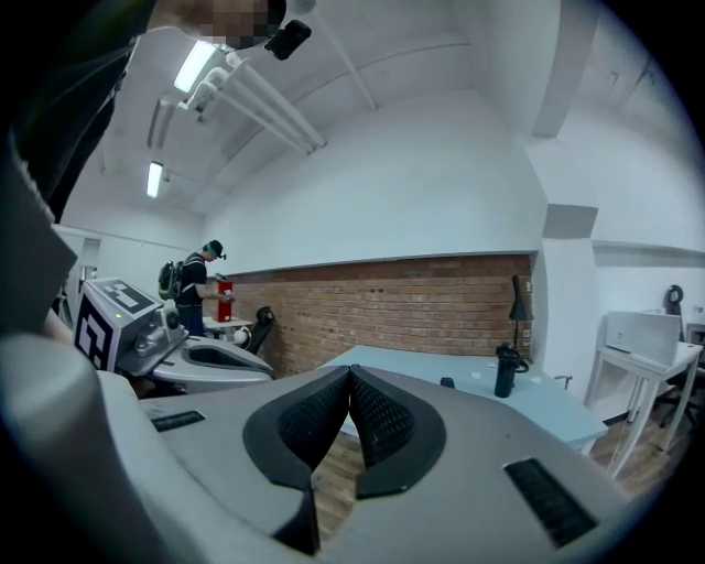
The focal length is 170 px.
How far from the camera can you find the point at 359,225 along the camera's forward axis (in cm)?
125.4

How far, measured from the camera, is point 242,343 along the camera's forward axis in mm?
1443

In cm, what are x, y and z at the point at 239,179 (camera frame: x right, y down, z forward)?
(-196.9, -176.7, 229.6)

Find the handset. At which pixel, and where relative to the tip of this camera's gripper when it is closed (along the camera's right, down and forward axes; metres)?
(447,381), offset (0.399, 0.366, 0.471)

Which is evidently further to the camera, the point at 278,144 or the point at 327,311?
the point at 278,144

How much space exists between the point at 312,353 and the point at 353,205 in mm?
1394

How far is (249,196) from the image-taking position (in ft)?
7.141

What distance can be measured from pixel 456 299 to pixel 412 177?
931mm

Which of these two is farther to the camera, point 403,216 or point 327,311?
point 327,311

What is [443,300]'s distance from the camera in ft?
3.474

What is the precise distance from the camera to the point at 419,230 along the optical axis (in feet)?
3.433

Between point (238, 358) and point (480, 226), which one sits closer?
point (238, 358)

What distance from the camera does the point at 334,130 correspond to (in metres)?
1.531

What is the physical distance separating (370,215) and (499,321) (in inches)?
46.33

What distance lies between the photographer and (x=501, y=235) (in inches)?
31.64

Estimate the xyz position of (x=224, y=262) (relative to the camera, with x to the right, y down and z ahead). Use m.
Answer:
(-2.127, -0.299, 2.343)

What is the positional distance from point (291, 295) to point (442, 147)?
194.5 centimetres

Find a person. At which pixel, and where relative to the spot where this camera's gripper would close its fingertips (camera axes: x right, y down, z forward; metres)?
(203, 290), offset (-1.626, 0.050, 1.349)

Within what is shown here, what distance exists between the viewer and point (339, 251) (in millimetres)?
1315

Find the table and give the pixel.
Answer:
[419,375]
